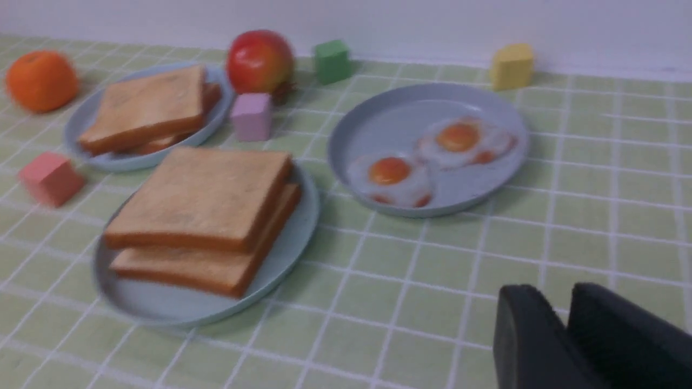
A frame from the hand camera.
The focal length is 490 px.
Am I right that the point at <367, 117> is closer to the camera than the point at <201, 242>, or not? no
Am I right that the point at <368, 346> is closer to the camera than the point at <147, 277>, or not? yes
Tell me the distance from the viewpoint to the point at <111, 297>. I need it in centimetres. approximately 38.3 cm
